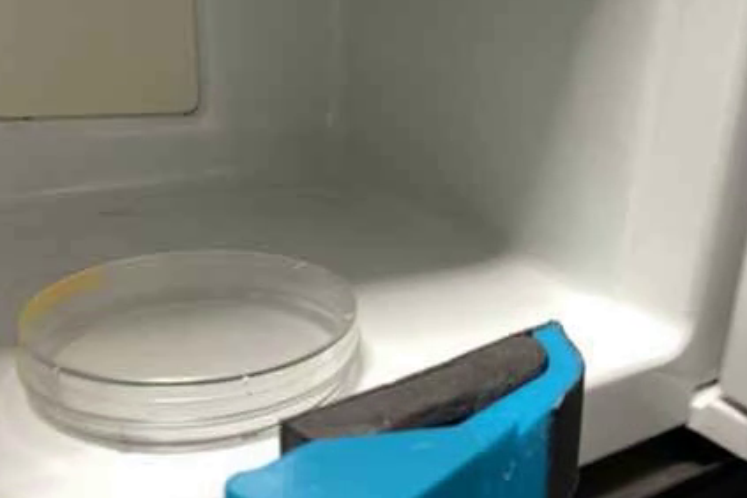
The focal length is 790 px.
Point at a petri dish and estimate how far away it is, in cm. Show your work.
Pixel: (195, 382)
Edges: (17, 355), (358, 341)
Span in pixels = sqrt((358 - 17)**2 + (355 - 341)**2) = 341 px
True span ~ 9.4 cm
Distance = focal length * true span / span in pixels = 790 * 9.4 / 341 = 21.8 cm
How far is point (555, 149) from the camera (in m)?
0.31
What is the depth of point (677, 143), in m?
0.26
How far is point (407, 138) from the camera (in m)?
0.41
